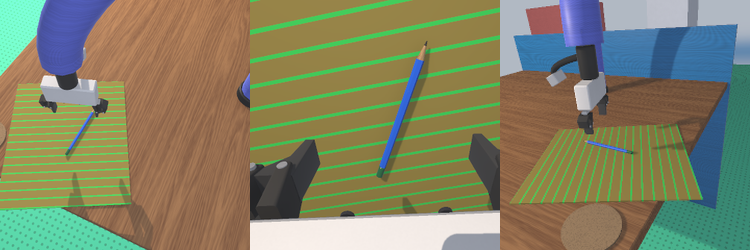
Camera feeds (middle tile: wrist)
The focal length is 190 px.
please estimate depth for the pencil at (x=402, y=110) 17.6 cm
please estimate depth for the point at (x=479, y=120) 18.3 cm
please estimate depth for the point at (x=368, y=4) 14.3 cm
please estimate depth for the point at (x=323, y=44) 16.0 cm
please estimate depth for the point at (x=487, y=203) 24.0 cm
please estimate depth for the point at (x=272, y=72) 17.4 cm
